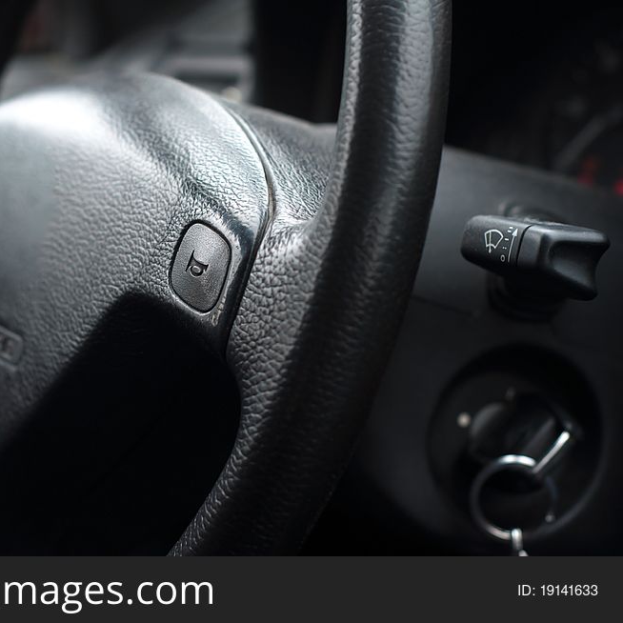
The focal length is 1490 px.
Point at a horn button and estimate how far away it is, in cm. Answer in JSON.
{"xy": [200, 267], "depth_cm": 44.3}
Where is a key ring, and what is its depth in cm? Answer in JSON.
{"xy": [495, 470], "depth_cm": 51.3}
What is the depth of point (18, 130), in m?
0.558
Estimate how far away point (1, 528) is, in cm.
54.8
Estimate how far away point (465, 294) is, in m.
0.521
